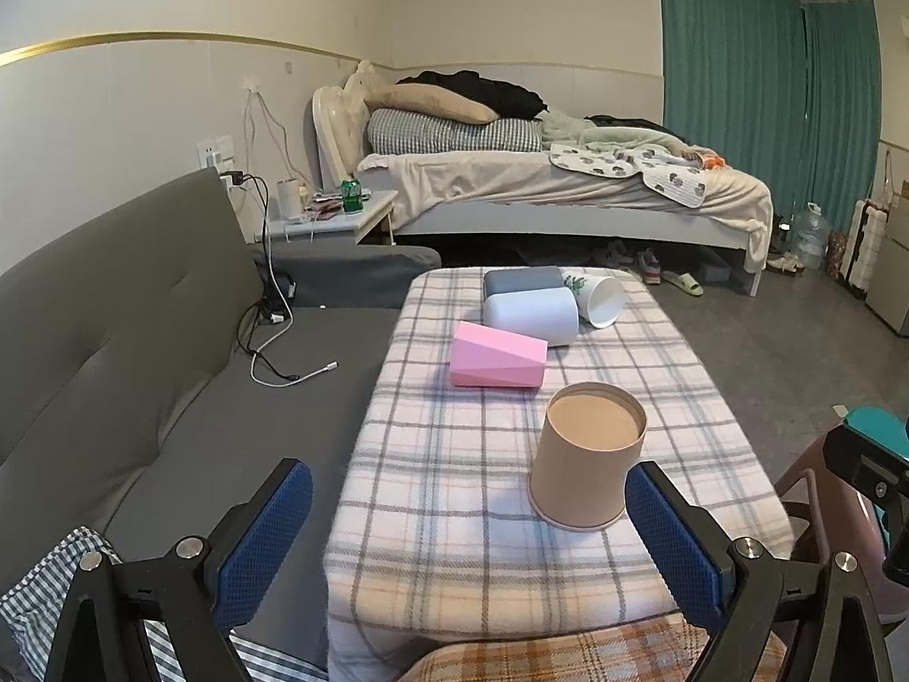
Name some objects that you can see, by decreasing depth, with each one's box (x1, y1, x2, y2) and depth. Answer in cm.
1. checkered pillow: [367, 108, 543, 155], 168.4 cm
2. white cylindrical container: [276, 179, 304, 220], 127.0 cm
3. white cup: [563, 274, 626, 329], 52.3 cm
4. white cup: [483, 288, 579, 346], 45.6 cm
5. pink box: [450, 321, 547, 387], 40.8 cm
6. brown cardboard cylinder: [528, 383, 647, 531], 26.2 cm

